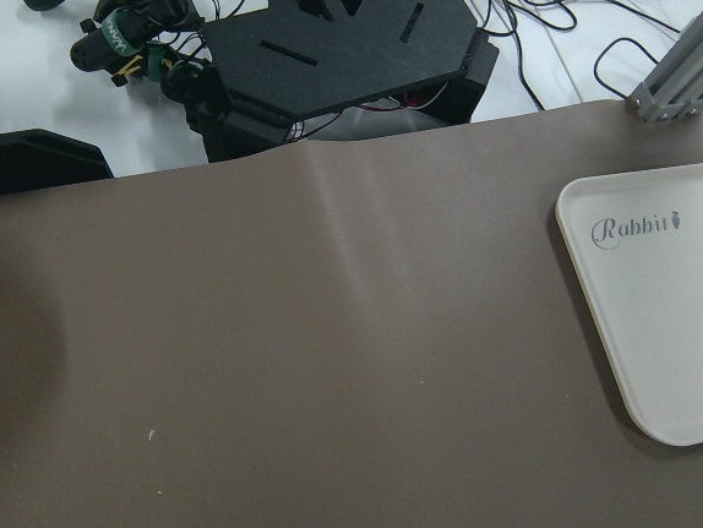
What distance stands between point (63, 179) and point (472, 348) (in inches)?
13.56

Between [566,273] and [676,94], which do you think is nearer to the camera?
[566,273]

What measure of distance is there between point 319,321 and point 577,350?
198mm

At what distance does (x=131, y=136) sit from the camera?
588 millimetres

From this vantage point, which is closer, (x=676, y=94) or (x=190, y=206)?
(x=190, y=206)

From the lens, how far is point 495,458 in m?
0.399

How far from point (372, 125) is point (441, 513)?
0.397 m

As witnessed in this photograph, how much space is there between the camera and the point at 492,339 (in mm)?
432

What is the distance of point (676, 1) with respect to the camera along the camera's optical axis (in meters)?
0.765

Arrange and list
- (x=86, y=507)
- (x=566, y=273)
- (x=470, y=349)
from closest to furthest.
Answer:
1. (x=86, y=507)
2. (x=470, y=349)
3. (x=566, y=273)

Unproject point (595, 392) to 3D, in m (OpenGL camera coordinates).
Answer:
(0.181, -0.096, -0.425)

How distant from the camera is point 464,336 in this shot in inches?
16.98

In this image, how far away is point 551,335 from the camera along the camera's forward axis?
0.439m

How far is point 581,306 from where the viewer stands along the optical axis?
1.482 ft

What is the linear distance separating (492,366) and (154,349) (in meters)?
0.245

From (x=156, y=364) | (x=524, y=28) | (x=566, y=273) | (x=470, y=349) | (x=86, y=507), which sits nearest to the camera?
(x=86, y=507)

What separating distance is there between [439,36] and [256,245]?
10.17 inches

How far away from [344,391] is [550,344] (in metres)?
0.162

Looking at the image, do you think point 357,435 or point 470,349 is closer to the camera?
point 357,435

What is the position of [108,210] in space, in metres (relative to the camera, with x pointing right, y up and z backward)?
(-0.188, 0.042, -0.439)

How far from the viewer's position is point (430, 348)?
42.4 cm

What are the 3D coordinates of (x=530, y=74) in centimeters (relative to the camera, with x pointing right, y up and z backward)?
(21.5, 22.8, -68.5)

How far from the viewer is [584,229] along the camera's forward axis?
47.8 cm
